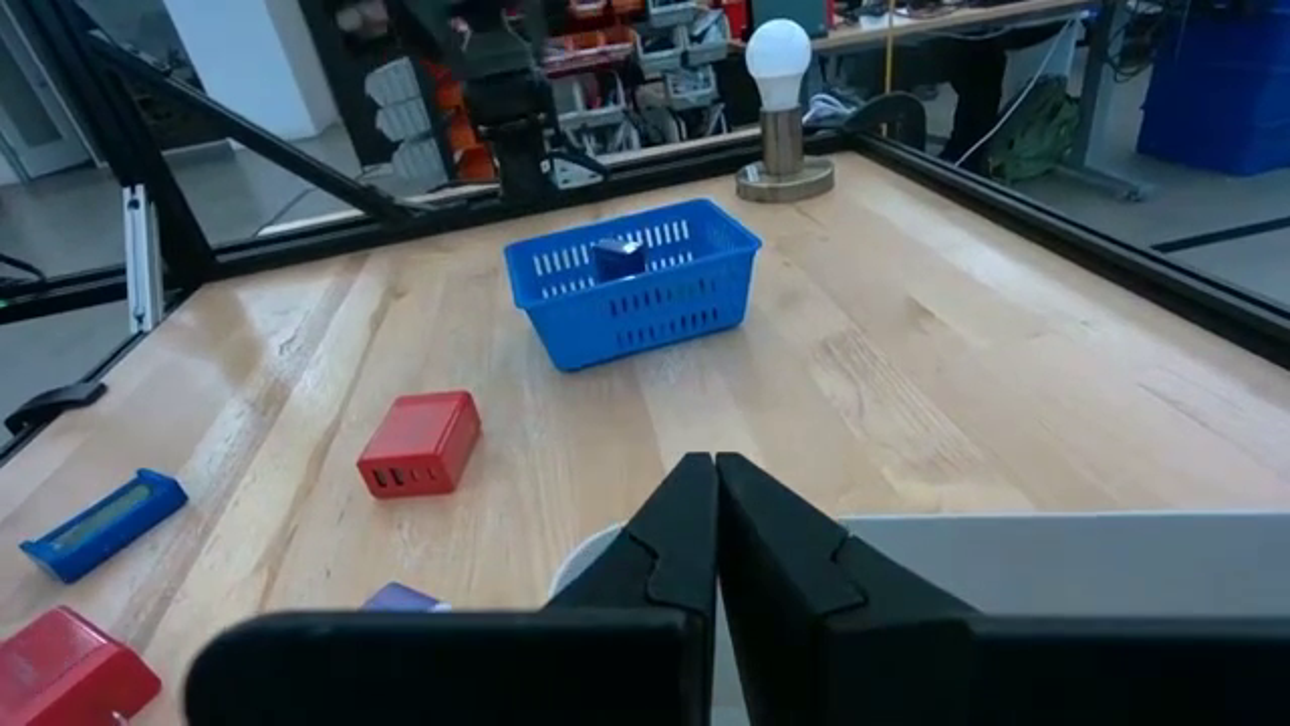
> Which object, the blue basket located at [601, 321] or the red block located at [414, 456], has the smaller real-world dimensions?
The red block.
> To get to the red block located at [414, 456], what vertical direction in the photo does the blue basket located at [601, 321] need to move in?
Down.
